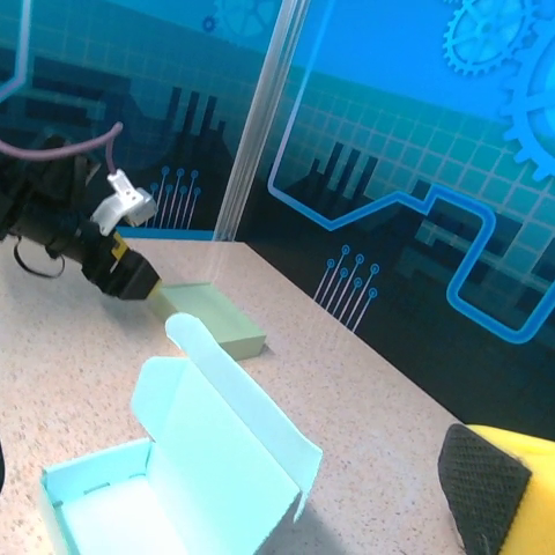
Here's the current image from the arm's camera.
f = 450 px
Estimate depth: the blue paper box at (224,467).
(A) 132.8 cm (B) 17.7 cm (C) 67.9 cm (D) 34.7 cm
-> D
lateral delta fingertips to the blue paper box
-> right by 0.6 cm
In the end effector frame, what up/down move lines me up with the blue paper box?
(A) down by 20.9 cm (B) up by 20.9 cm
-> A
